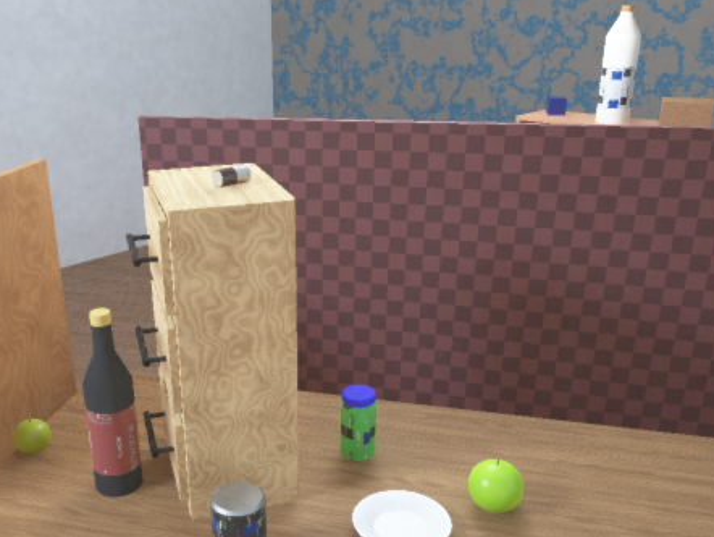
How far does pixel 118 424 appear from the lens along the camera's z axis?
1.131m

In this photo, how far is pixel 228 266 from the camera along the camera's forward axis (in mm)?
1017

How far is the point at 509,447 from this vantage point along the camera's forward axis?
4.424 ft

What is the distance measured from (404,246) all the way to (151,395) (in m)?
0.629

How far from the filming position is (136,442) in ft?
3.841

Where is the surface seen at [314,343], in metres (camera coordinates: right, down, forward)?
(-0.104, 0.179, 1.818)

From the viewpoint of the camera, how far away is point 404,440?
135.5 centimetres

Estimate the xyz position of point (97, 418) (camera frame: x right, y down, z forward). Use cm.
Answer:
(-39.2, 22.6, 112.1)

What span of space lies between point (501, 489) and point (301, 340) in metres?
0.778

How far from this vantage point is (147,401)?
1.453 meters

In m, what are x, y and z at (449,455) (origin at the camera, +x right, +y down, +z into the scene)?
(0.154, 0.317, 1.318)

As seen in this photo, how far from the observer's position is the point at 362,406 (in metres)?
1.250

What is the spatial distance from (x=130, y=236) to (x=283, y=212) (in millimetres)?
265

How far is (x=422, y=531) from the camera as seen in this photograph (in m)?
1.120

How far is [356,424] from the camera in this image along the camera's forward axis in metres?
1.257
